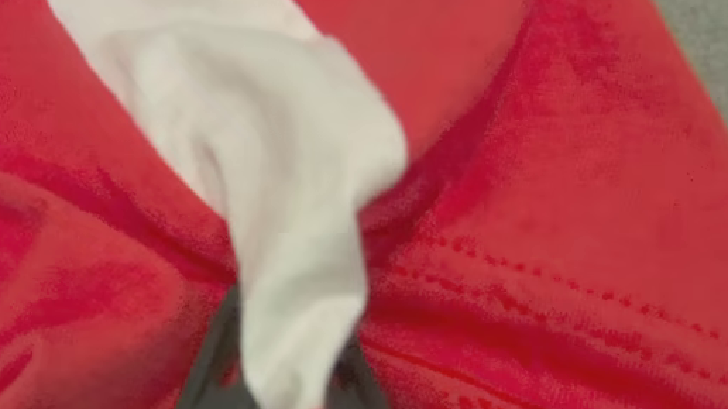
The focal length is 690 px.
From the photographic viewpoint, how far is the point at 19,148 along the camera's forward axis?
108mm

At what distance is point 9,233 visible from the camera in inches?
4.07

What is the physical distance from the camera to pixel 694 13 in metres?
0.167

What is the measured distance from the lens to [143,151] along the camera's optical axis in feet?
0.361

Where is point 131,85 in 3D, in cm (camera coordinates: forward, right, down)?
(11.7, -4.0, -2.1)

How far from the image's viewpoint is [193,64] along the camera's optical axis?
11.7cm

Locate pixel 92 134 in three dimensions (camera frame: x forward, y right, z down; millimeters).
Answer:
(111, -45, -12)

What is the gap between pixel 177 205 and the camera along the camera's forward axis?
105mm

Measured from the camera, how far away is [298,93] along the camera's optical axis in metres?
0.107

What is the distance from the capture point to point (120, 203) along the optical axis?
0.349ft

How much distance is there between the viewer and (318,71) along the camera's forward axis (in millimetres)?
110
